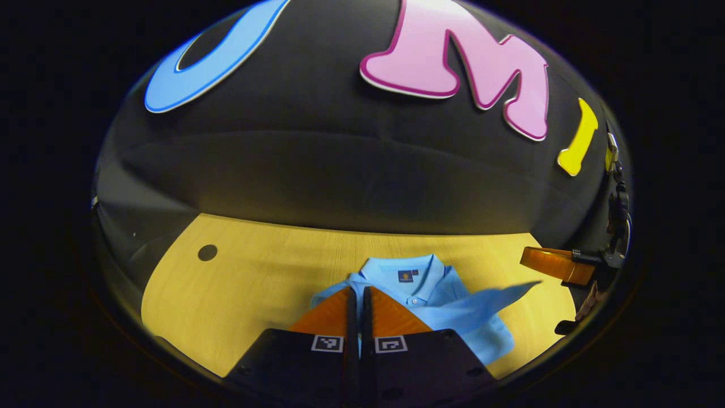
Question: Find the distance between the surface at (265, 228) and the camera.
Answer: 14.6 inches.

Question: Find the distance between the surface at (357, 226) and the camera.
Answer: 14.3 inches.

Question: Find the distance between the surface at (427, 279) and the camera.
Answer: 12.2 inches.

